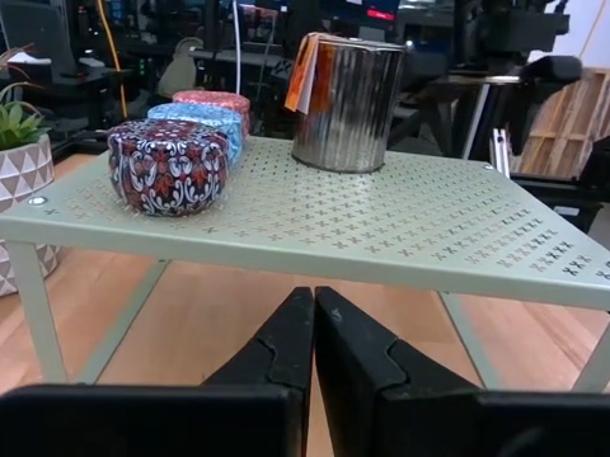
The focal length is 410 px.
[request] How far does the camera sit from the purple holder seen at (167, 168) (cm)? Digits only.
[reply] 18.0
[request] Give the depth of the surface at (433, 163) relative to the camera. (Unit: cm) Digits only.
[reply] 35.7
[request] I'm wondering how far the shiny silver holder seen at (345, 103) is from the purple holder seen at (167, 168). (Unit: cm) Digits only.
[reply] 15.2
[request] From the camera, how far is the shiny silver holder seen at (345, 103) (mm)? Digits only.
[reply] 288
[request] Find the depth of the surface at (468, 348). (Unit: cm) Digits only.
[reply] 35.3
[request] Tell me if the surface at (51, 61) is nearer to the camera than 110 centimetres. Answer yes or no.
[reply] no
